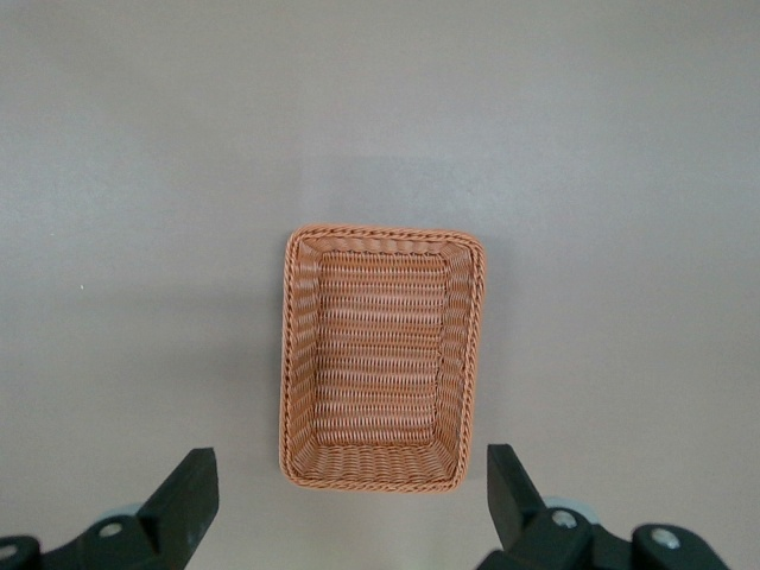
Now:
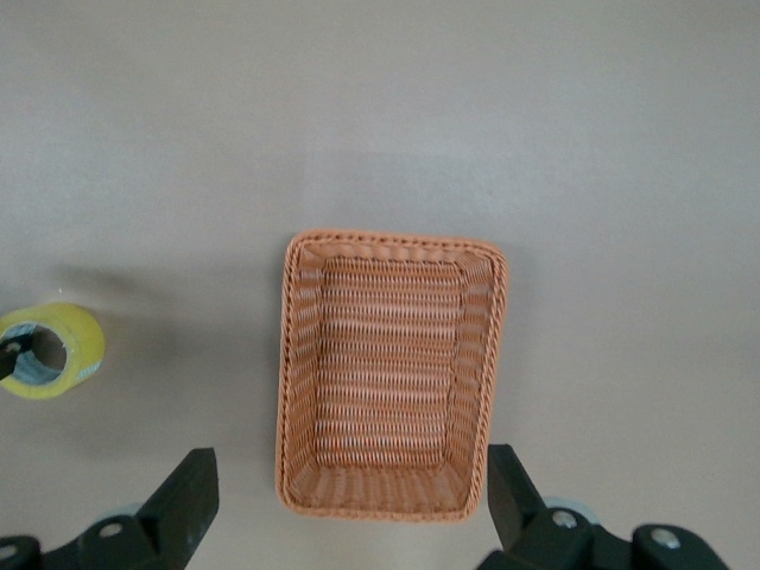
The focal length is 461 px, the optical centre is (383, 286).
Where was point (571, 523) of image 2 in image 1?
on the gripper
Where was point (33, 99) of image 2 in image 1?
[60, 115]
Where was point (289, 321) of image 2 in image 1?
[290, 308]
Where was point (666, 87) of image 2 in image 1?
[624, 93]
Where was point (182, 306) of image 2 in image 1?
[192, 299]
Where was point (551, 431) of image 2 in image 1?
[532, 408]
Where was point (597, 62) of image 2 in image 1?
[562, 72]
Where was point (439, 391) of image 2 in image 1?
[428, 372]
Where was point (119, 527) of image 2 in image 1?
on the gripper
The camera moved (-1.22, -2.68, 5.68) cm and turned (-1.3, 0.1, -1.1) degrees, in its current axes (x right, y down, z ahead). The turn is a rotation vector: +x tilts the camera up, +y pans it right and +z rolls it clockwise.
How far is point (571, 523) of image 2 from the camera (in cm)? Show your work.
Same point in image 1: it moves with the camera, so can't triangulate
Estimated depth ≈ 10.2 cm
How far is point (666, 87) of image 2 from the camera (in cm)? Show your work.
Same point in image 1: (624, 93)
Lens distortion: small
Without the rotation = (624, 93) rotated by (1.3, -0.1, 1.1) degrees = (629, 85)
Disparity in x = 629 - 666 = -37 px
Pixels from centre = 629 - 383 = 246 px
Depth = (focal length * move right - pixels from centre * move ahead) / disparity = (461 * (-1.22) - 246 * 5.68) / (-37) = (-562.42 - 1397.28) / (-37) = -1959.7 / (-37) = 53.0 cm
